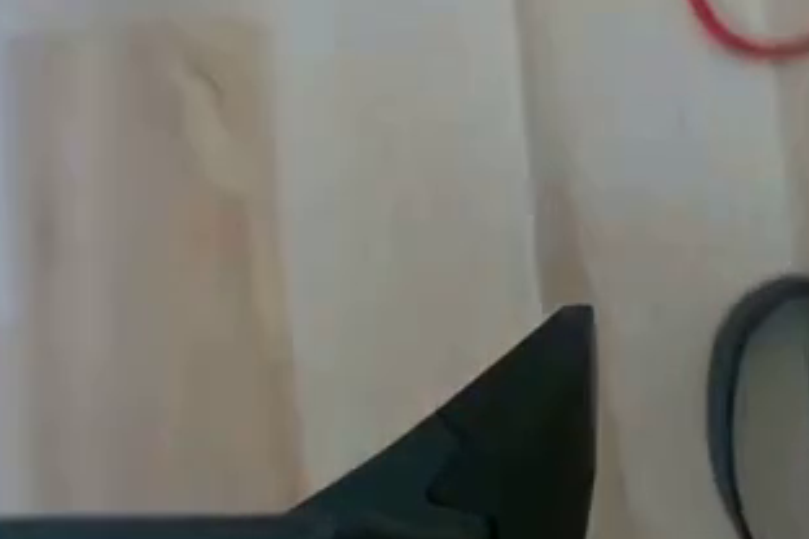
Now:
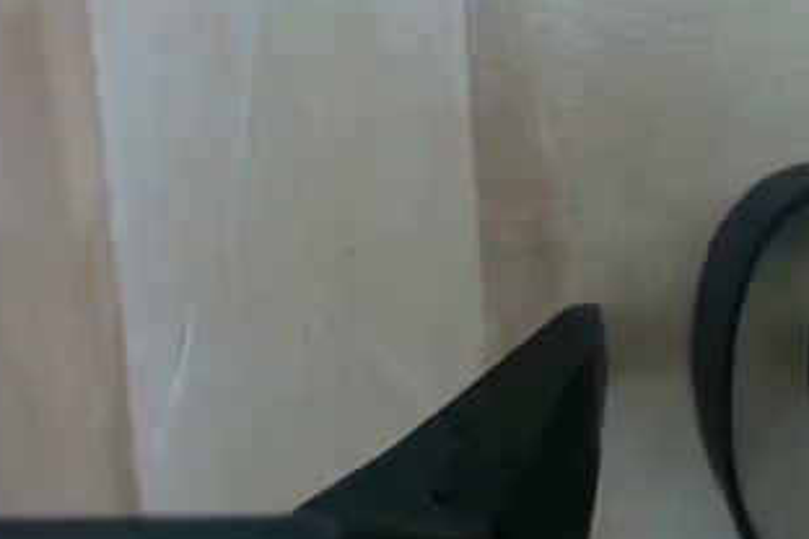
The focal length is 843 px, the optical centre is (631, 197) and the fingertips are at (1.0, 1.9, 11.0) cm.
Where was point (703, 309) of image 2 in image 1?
[712, 382]
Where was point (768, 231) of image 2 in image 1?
[753, 329]
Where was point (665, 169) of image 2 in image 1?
[677, 287]
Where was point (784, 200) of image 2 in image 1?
[767, 300]
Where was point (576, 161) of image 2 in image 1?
[614, 284]
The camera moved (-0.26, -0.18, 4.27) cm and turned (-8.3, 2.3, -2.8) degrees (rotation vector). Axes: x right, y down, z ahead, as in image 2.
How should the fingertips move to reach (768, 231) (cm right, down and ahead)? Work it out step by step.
In image 1: (753, 329)
Lens distortion: small
Without the rotation = (753, 329) rotated by (8.3, -2.3, 2.8) degrees = (714, 210)
Shift in x = 714 - 768 = -54 px
Pixels from centre = 714 - 631 = 83 px
Depth = (focal length * move right - pixels from centre * move ahead) / shift = (843 * (-0.26) - 83 * 4.27) / (-54) = (-219.18 - 354.41) / (-54) = -573.59 / (-54) = 10.6 cm
Right of the camera = (x - centre x) * depth / focal length = (768 - 631) * 10.6 / 843 = 1.7 cm
Down from the camera = (y - centre y) * depth / focal length = (231 - 197) * 10.6 / 843 = 0.4 cm
From the fingertips = (right, down, depth) - fingertips = (1.7, 0.4, 10.6) - (1.0, 1.9, 11.0) = (0.7, -1.5, -0.4) cm
If I closed now, would that point be between the fingertips? maybe
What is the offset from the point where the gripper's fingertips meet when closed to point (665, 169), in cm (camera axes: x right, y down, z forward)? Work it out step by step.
In image 1: (677, 287)
Lens distortion: small
Without the rotation = (677, 287) rotated by (8.3, -2.3, 2.8) degrees = (641, 166)
Shift in x = 641 - 665 = -24 px
Pixels from centre = 641 - 631 = 10 px
Depth = (focal length * move right - pixels from centre * move ahead) / shift = (843 * (-0.26) - 10 * 4.27) / (-24) = (-219.18 - 42.7) / (-24) = -261.88 / (-24) = 10.9 cm
Right of the camera = (x - centre x) * depth / focal length = (665 - 631) * 10.9 / 843 = 0.4 cm
Down from the camera = (y - centre y) * depth / focal length = (169 - 197) * 10.9 / 843 = -0.4 cm
From the fingertips = (right, down, depth) - fingertips = (0.4, -0.4, 10.9) - (1.0, 1.9, 11.0) = (-0.6, -2.3, -0.1) cm
If I closed now, would that point be between the fingertips? no
